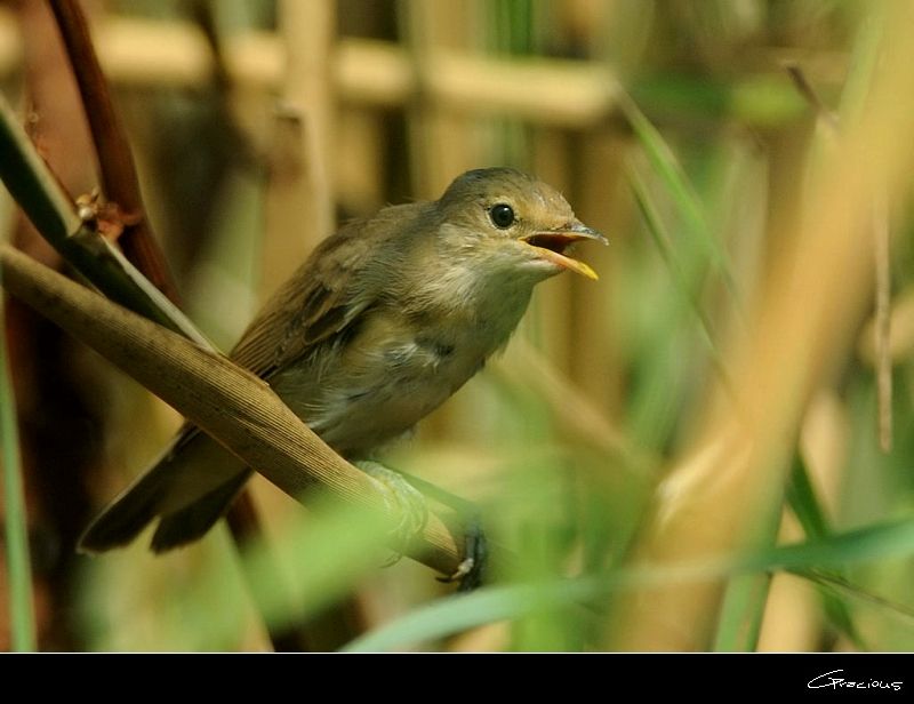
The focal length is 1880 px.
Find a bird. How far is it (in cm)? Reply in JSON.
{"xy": [371, 336], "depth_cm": 36.8}
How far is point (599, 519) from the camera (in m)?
0.360
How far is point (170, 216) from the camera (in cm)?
43.4
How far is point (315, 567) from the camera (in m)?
0.339
